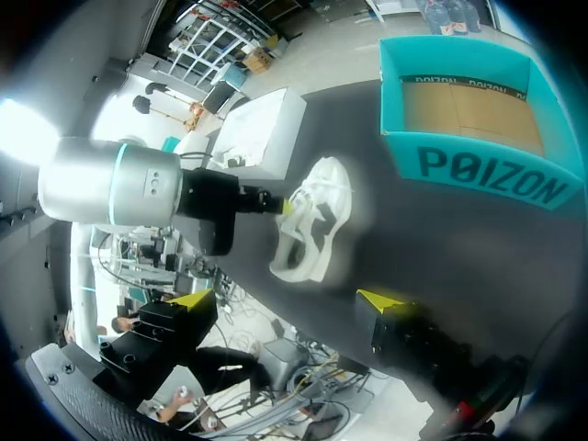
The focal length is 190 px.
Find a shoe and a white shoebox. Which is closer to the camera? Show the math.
Shoe: at (322, 201), depth ≈ 38.8 cm
White shoebox: at (258, 133), depth ≈ 63.1 cm
Comparison: 38.8 < 63.1
Closer: shoe
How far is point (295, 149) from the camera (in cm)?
55.5
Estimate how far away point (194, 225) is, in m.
0.952
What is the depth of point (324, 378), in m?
0.879
